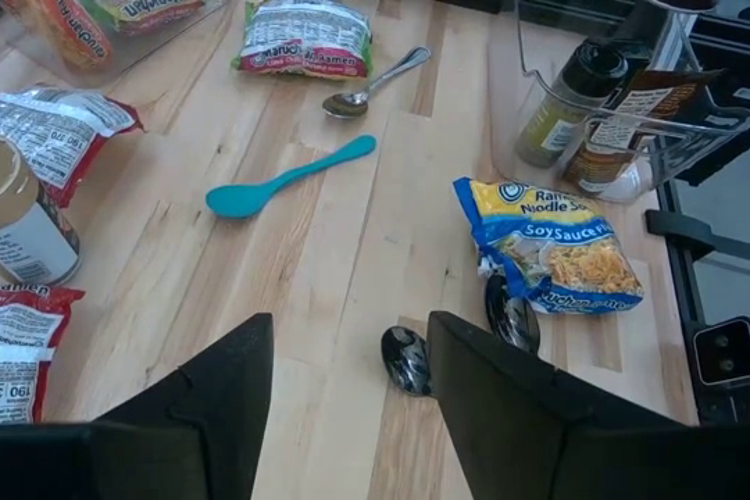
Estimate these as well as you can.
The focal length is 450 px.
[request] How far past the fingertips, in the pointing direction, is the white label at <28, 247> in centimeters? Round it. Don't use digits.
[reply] eighteen centimetres
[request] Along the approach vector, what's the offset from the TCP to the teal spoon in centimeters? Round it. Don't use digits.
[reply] twenty-eight centimetres
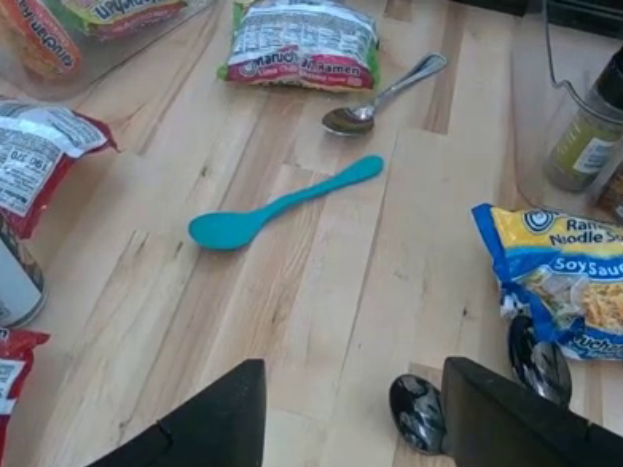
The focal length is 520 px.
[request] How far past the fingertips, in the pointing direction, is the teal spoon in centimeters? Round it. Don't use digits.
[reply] twenty-eight centimetres
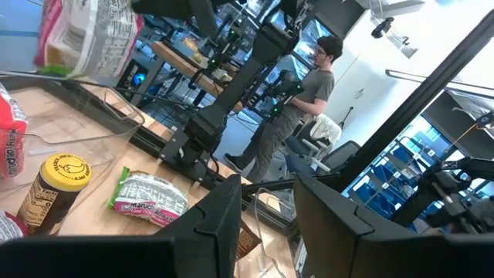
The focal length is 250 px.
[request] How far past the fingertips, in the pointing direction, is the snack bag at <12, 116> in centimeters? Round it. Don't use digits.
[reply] eighteen centimetres
